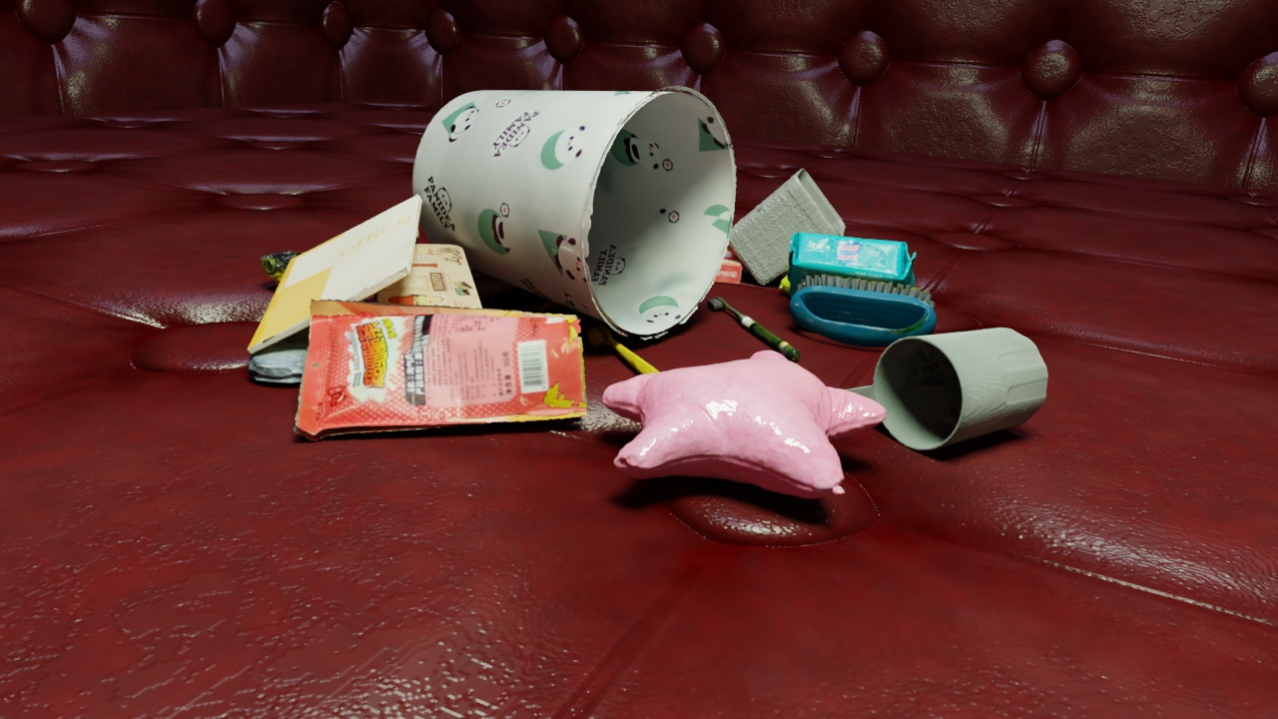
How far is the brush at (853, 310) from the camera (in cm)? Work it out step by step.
Edge pixels: (789, 304), (936, 321)
Actual span across the view ≈ 14.7 cm
Span in the image = √((936 − 789)² + (321 − 304)²) = 148 px
Focal length ≈ 920 px
Depth = focal length × actual span / span in the image = 920 × 14.7 / 148 = 91.4 cm
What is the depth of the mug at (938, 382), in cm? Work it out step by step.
Edge pixels: (854, 392), (1033, 341)
Actual span across the view ≈ 14.4 cm
Span in the image = √((1033 − 854)² + (392 − 341)²) = 186 px
Depth = focal length × actual span / span in the image = 920 × 14.4 / 186 = 71.2 cm
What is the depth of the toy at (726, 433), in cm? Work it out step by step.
Edge pixels: (607, 388), (883, 421)
Actual span across the view ≈ 18.4 cm
Span in the image = √((883 − 607)² + (421 − 388)²) = 278 px
Depth = focal length × actual span / span in the image = 920 × 18.4 / 278 = 60.9 cm
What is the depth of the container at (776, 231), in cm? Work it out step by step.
Edge pixels: (741, 262), (826, 198)
Actual span across the view ≈ 12.9 cm
Span in the image = √((826 − 741)² + (262 − 198)²) = 106 px
Depth = focal length × actual span / span in the image = 920 × 12.9 / 106 = 112.0 cm
